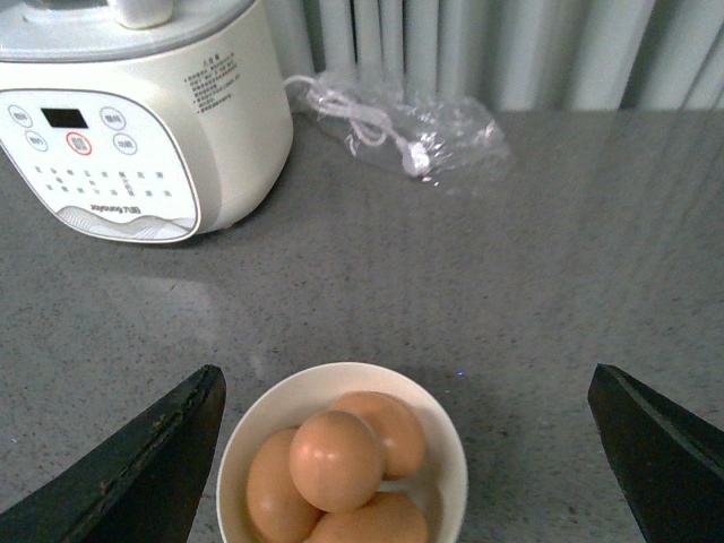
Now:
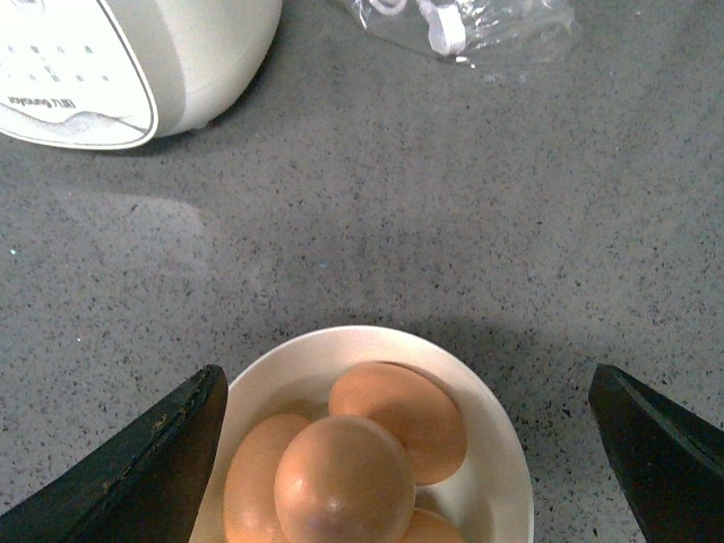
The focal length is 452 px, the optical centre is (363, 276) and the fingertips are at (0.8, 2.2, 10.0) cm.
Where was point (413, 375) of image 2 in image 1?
[387, 398]
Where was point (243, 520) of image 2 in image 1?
[263, 505]
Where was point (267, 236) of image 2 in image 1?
[278, 308]
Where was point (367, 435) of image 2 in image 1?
[354, 419]
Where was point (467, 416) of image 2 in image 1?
[425, 427]
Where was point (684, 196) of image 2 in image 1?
[591, 277]
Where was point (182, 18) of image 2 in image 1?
[225, 151]
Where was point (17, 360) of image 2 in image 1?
[78, 401]
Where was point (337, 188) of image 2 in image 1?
[332, 272]
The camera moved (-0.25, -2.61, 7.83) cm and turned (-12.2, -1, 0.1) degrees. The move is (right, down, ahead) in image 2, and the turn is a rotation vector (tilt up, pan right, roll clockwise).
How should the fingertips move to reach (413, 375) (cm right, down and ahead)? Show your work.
Match in image 1: (387, 398)
Lens distortion: small
Corrected for the turn = (387, 398) rotated by (12.2, 1, -0.1) degrees = (394, 299)
Disparity in y = 299 - 375 = -76 px
Pixels from centre = 299 - 276 = 23 px
Depth = (focal length * move down - pixels from centre * move ahead) / disparity = (452 * (-2.61) - 23 * 7.83) / (-76) = (-1179.72 - 180.09) / (-76) = -1359.81 / (-76) = 17.9 cm
Right of the camera = (x - centre x) * depth / focal length = (413 - 363) * 17.9 / 452 = 2.0 cm
Down from the camera = (y - centre y) * depth / focal length = (375 - 276) * 17.9 / 452 = 3.9 cm
From the fingertips = (right, down, depth) - fingertips = (2.0, 3.9, 17.9) - (0.8, 2.2, 10.0) = (1.2, 1.7, 7.9) cm
Between the fingers? no
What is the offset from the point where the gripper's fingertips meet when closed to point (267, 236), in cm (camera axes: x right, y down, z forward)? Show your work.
Match in image 1: (278, 308)
Lens distortion: small
Corrected for the turn = (278, 308) rotated by (12.2, 1, -0.1) degrees = (286, 211)
Disparity in y = 211 - 236 = -25 px
Pixels from centre = 211 - 276 = -65 px
Depth = (focal length * move down - pixels from centre * move ahead) / disparity = (452 * (-2.61) - (-65) * 7.83) / (-25) = (-1179.72 - (-508.95)) / (-25) = -670.77 / (-25) = 26.8 cm
Right of the camera = (x - centre x) * depth / focal length = (267 - 363) * 26.8 / 452 = -5.7 cm
Down from the camera = (y - centre y) * depth / focal length = (236 - 276) * 26.8 / 452 = -2.4 cm
From the fingertips = (right, down, depth) - fingertips = (-5.7, -2.4, 26.8) - (0.8, 2.2, 10.0) = (-6.5, -4.6, 16.8) cm
Between the fingers? no
